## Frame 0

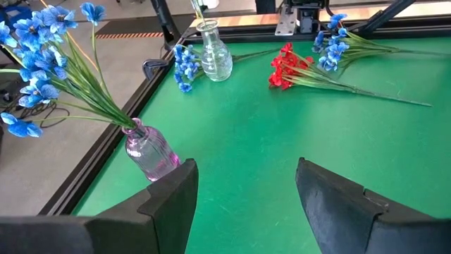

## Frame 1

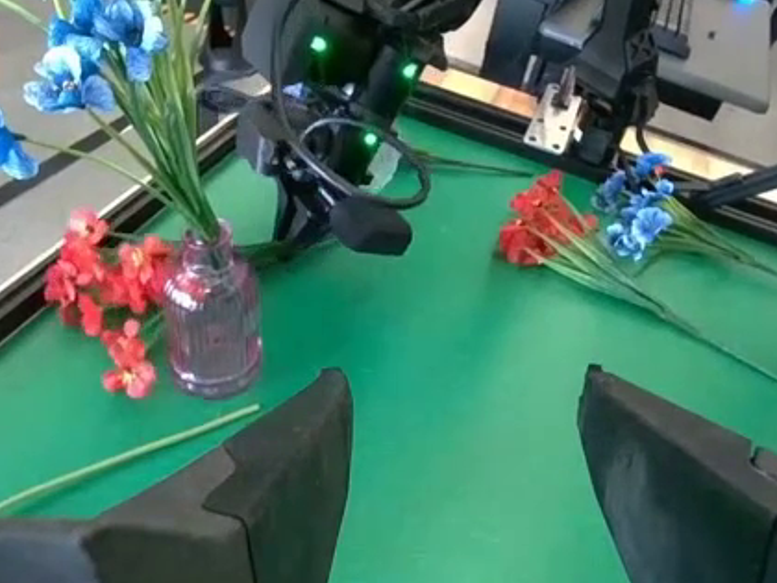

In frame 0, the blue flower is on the left.
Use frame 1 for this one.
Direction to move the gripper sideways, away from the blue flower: right.
